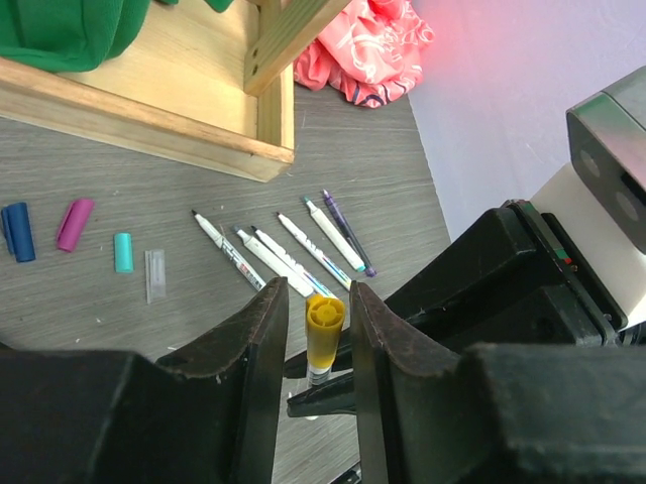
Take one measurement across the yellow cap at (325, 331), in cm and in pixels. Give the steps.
Actual size ≈ 1.1 cm
Edges: (306, 331), (340, 331)
Size in the image = 340 - 306 = 34 px
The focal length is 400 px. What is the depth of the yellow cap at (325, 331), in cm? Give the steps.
Depth = focal length * actual size / size in the image = 400 * 1.1 / 34 = 12.9 cm
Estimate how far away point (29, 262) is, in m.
0.275
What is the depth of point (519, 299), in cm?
15.0
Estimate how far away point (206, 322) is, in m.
0.346
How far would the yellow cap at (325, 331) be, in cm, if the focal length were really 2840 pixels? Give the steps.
Depth = focal length * actual size / size in the image = 2840 * 1.1 / 34 = 91.9 cm
